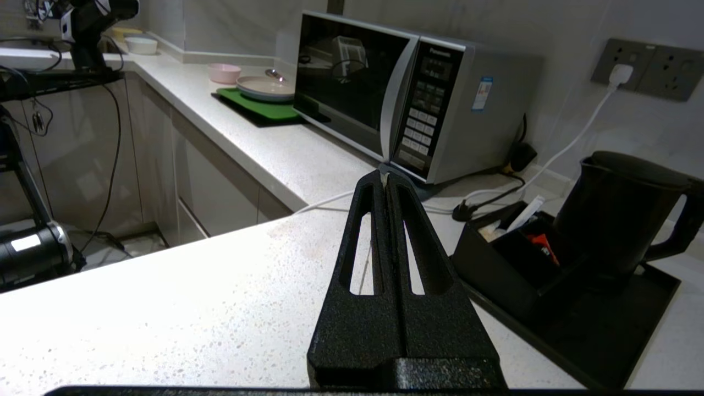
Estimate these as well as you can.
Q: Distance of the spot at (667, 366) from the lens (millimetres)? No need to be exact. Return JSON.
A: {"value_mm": 436}
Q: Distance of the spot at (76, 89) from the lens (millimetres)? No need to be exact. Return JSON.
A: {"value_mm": 1158}
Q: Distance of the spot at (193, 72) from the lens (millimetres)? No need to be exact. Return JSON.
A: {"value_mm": 1280}
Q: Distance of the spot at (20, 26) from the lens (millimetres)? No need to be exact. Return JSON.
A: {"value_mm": 1273}
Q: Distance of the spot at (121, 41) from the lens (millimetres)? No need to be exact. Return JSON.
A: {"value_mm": 1469}
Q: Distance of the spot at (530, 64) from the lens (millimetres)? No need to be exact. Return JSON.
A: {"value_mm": 762}
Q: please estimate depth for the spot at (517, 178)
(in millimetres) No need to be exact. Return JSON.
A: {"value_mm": 874}
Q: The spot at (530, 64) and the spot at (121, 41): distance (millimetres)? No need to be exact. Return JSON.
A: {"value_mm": 1560}
